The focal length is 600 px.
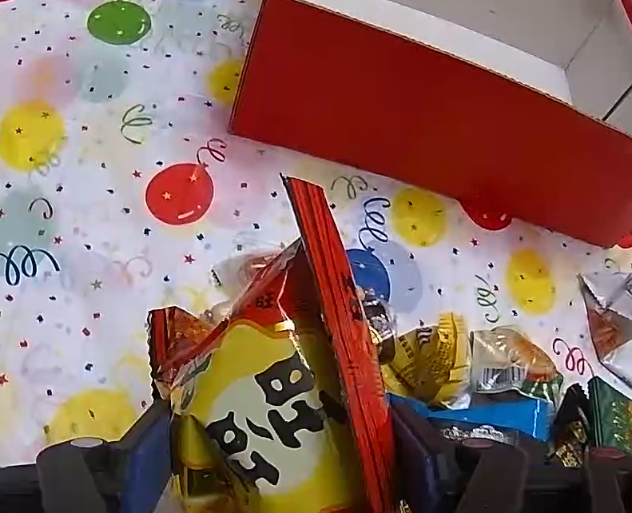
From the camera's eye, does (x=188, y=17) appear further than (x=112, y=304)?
Yes

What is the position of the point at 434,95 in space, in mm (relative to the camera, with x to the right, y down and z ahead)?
(62, -83, 299)

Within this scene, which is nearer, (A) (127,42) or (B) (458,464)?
(B) (458,464)

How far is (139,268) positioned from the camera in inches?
11.40

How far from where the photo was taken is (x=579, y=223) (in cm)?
37.4

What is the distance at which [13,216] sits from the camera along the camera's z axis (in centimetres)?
28.3

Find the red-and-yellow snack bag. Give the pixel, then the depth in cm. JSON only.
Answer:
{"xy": [280, 433], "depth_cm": 12.2}

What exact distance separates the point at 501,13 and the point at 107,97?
1.091 feet

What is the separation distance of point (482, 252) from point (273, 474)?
10.60 inches

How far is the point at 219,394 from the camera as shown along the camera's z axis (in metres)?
0.127

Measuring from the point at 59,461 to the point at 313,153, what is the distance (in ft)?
0.936

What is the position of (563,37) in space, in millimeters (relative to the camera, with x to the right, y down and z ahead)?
(221, -193, 474)

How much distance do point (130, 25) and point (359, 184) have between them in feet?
0.629

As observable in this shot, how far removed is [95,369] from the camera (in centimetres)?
25.8

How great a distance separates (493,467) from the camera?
0.094m

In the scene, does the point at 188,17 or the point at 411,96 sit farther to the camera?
the point at 188,17

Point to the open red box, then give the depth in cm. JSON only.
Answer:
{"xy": [457, 106], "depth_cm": 30.4}

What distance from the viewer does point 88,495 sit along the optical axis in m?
0.079

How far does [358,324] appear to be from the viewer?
129mm
